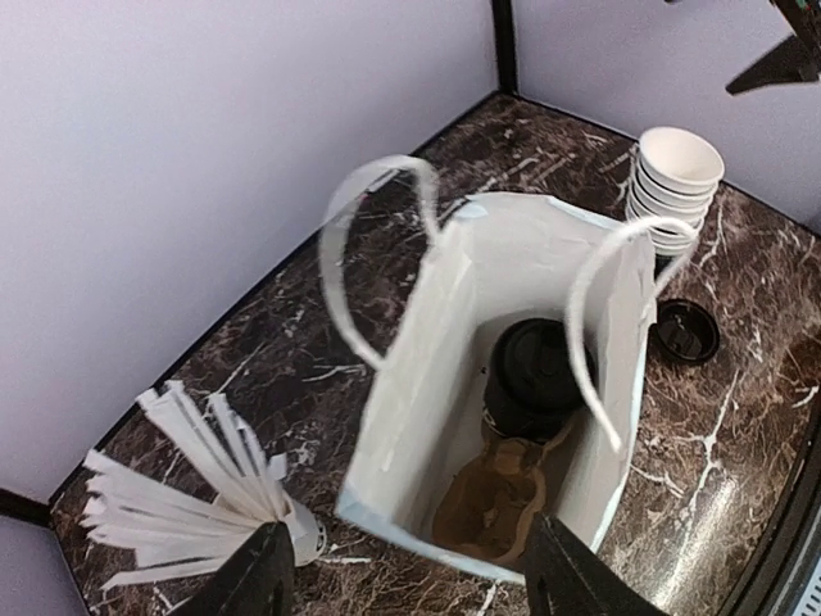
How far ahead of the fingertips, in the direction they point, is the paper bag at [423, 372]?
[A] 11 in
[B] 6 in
[B]
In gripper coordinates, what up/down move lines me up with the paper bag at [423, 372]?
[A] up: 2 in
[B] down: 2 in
[B]
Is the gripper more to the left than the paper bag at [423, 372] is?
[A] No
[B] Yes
[B]
